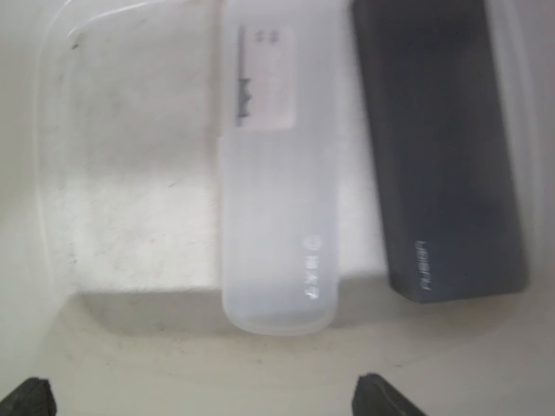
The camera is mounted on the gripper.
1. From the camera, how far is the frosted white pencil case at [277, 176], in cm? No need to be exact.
23cm
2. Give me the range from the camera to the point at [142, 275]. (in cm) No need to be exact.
22cm
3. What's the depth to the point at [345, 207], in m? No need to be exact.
0.24m
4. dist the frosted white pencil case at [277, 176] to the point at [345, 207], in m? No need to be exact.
0.05m
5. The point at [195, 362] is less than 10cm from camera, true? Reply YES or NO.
NO
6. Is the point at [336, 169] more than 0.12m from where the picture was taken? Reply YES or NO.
YES
